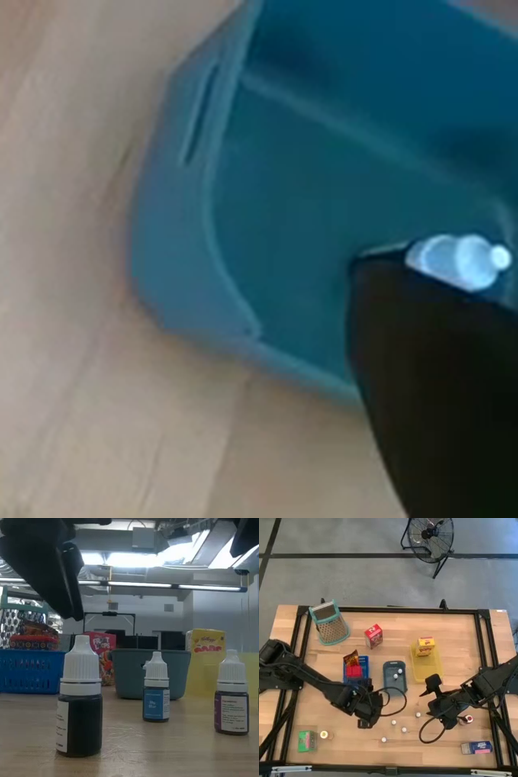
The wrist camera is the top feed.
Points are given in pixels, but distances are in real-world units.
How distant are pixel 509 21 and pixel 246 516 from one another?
0.652 ft

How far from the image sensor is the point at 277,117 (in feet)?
1.08

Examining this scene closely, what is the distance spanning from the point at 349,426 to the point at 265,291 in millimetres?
46

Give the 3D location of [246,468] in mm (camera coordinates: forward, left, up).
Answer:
(306, 5, -57)

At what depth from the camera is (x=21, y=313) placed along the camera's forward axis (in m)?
0.28

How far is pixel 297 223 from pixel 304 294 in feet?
0.07

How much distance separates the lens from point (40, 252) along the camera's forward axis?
0.28 m

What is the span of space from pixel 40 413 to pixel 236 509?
62mm

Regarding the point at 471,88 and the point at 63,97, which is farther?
the point at 471,88

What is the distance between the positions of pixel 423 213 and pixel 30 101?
5.24 inches

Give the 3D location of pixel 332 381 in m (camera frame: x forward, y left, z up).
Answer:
(0.279, -0.016, -0.029)

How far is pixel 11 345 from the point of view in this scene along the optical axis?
27.2cm

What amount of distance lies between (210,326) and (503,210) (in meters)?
0.14

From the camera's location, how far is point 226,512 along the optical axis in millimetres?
301

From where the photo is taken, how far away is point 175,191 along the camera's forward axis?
0.866 feet

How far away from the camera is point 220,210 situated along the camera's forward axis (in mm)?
313

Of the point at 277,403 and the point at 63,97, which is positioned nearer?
the point at 63,97

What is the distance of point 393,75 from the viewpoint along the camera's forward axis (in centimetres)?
32.1

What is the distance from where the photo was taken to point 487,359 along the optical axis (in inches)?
3.67

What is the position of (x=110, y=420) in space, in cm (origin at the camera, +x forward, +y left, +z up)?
(28.5, 4.0, -4.3)
